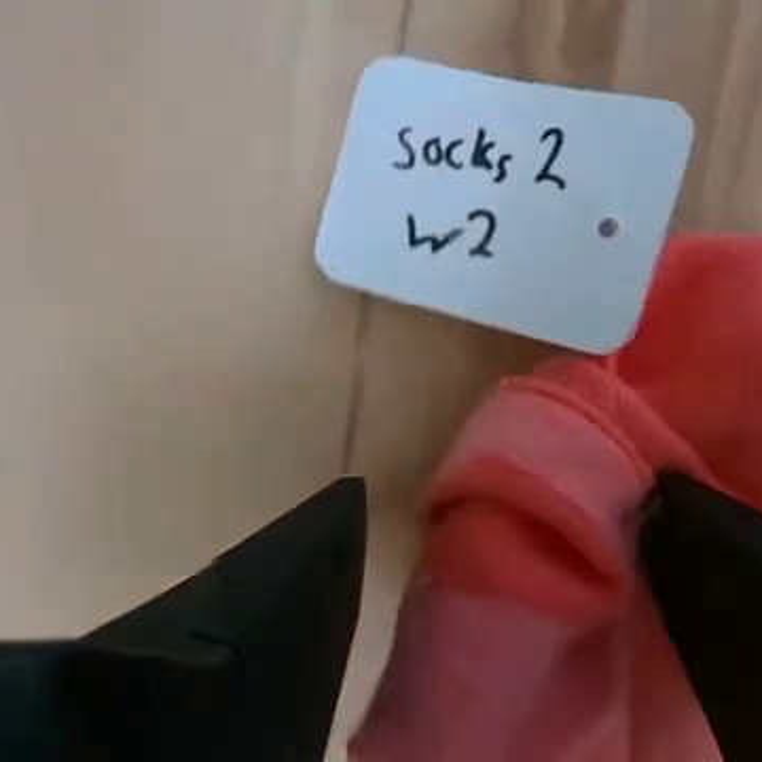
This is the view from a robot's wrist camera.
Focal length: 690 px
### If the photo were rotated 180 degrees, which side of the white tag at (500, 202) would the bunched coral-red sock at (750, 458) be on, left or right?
left

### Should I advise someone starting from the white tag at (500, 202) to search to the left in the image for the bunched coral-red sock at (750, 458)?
no

